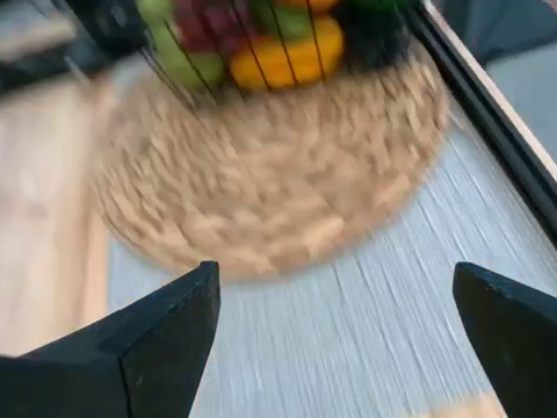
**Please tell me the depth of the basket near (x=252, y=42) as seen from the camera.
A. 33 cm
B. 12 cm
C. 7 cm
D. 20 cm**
A. 33 cm

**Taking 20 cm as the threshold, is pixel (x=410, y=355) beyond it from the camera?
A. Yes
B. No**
A. Yes

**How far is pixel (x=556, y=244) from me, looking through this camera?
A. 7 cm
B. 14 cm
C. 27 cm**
C. 27 cm

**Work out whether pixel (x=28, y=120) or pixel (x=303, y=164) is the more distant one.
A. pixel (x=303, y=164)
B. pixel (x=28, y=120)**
B. pixel (x=28, y=120)

